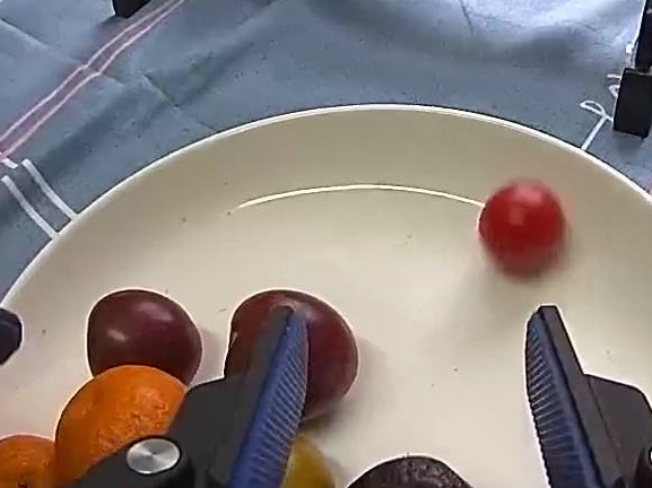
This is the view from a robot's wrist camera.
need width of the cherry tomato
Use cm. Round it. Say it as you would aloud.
three centimetres
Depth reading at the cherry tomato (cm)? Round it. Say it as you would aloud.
twenty-three centimetres
